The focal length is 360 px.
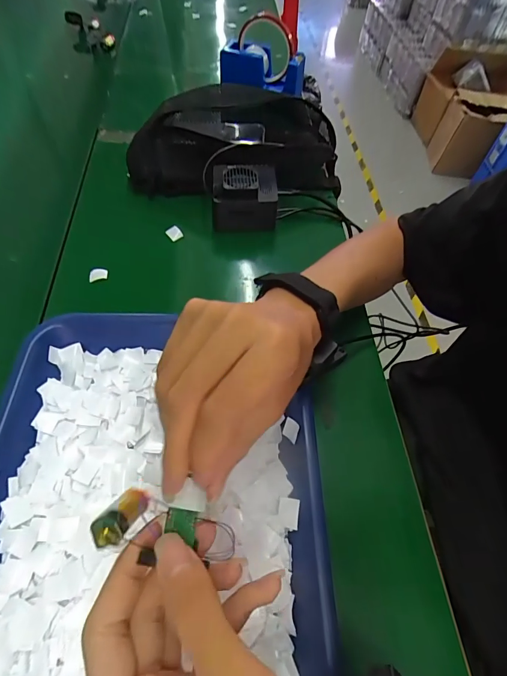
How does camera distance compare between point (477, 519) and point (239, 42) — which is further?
point (239, 42)

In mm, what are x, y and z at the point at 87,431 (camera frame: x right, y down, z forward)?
(-138, 78, 301)

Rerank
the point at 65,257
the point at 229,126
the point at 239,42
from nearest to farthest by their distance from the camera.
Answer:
the point at 229,126 → the point at 65,257 → the point at 239,42

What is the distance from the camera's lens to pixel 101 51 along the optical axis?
2.331 ft

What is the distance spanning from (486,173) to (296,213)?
160.8 cm

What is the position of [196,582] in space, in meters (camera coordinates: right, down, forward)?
(-0.023, 0.099, 0.146)

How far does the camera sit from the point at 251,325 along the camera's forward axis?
0.579 feet

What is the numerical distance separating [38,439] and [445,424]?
1.199ft

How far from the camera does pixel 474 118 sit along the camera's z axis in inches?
69.43

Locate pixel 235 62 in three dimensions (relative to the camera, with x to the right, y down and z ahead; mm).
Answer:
(-29, -448, 586)

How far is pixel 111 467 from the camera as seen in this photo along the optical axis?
28.5cm

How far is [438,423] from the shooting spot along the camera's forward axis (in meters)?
0.351

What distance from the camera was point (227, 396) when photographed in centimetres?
16.5

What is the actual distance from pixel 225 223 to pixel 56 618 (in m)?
0.392

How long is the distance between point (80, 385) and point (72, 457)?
6.6 centimetres

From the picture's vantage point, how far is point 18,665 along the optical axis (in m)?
0.222

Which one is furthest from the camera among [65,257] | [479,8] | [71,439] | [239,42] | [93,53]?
[479,8]

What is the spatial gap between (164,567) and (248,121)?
0.524 meters

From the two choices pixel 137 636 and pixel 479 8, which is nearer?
pixel 137 636

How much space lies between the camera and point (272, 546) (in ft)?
0.844

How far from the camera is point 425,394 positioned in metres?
0.365

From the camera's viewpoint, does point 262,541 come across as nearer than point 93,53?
Yes

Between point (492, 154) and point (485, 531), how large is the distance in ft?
6.109
